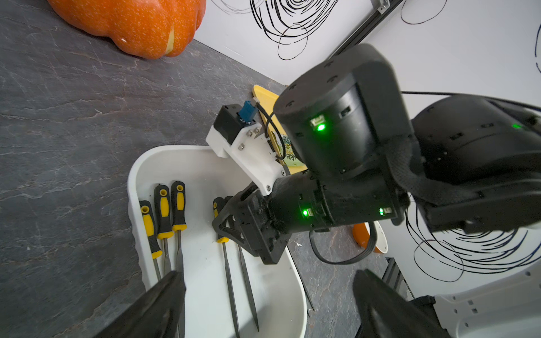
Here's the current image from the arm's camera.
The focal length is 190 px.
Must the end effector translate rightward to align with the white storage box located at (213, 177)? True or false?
false
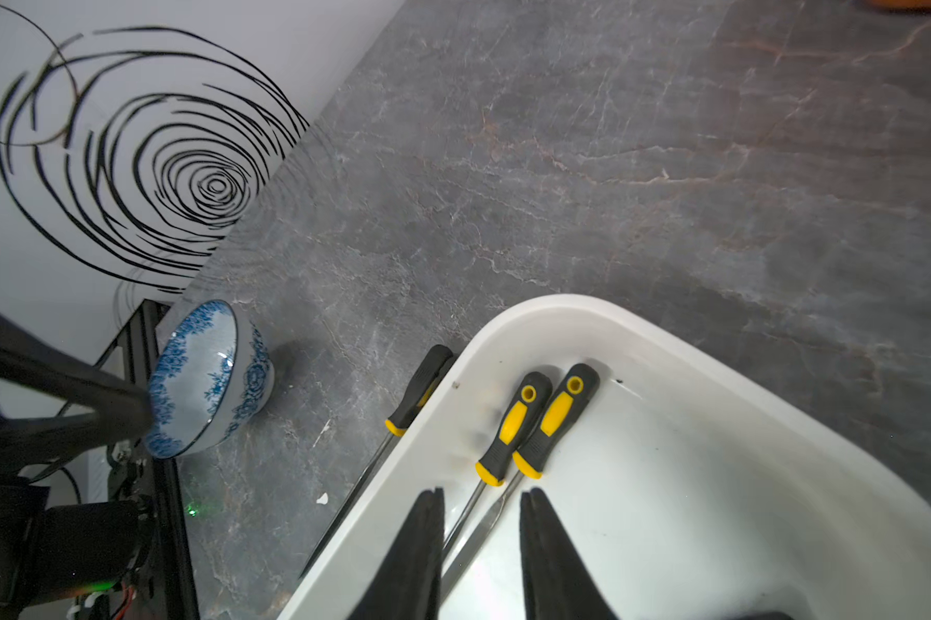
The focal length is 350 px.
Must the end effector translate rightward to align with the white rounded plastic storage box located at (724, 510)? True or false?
true
